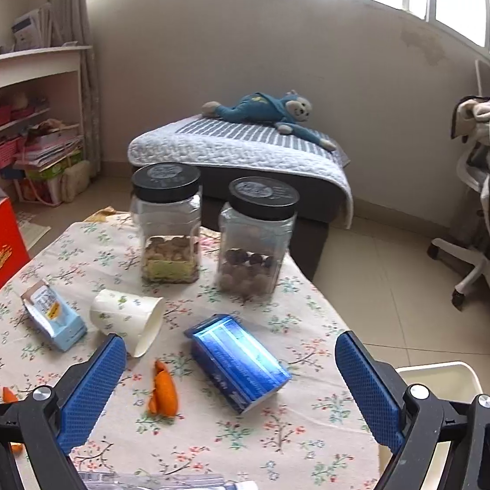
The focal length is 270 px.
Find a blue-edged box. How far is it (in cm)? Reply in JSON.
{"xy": [237, 363], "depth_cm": 27.8}
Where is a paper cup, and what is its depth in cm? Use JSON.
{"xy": [134, 317], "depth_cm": 29.9}
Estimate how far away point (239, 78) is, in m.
0.943
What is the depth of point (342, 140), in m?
1.024
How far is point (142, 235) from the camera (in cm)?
36.1
